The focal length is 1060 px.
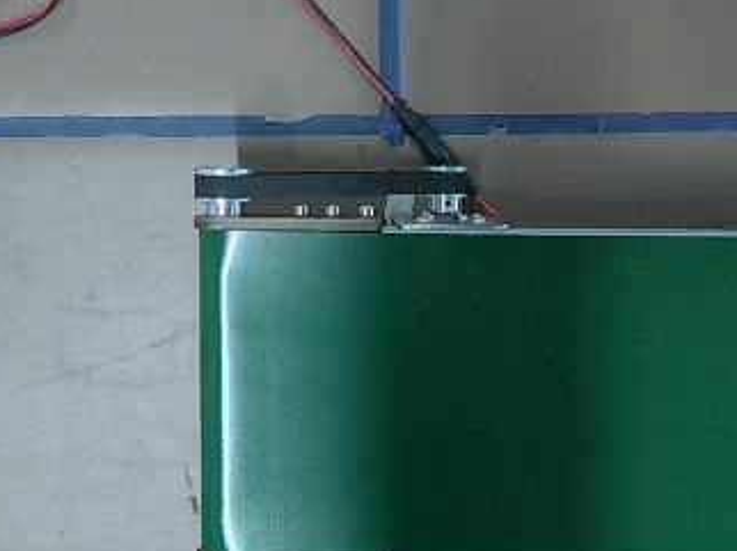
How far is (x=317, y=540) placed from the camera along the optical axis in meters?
0.472

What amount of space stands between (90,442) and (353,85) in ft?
0.737

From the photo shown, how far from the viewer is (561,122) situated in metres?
0.524

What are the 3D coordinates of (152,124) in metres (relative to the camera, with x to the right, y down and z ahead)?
(-0.106, -0.074, 0.518)

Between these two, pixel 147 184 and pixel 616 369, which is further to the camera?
pixel 147 184

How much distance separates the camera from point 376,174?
0.476 m

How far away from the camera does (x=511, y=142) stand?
0.525 metres

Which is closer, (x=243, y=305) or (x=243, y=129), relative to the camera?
(x=243, y=305)

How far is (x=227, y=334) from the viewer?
1.504ft

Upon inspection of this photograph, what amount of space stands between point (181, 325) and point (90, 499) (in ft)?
0.337

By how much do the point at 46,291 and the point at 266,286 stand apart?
0.138 meters

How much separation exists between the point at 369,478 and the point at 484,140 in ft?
0.575

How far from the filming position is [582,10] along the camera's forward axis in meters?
0.517

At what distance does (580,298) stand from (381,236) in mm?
90

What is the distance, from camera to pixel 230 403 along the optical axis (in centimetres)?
46.3

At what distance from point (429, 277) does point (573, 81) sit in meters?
0.138

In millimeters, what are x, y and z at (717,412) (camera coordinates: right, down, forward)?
(153, 60, 472)

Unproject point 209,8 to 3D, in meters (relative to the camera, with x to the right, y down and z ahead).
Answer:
(-0.077, -0.130, 0.511)

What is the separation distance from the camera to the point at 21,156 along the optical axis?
518 millimetres

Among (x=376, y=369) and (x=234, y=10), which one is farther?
(x=234, y=10)

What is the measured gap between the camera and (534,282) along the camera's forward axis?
0.460 m
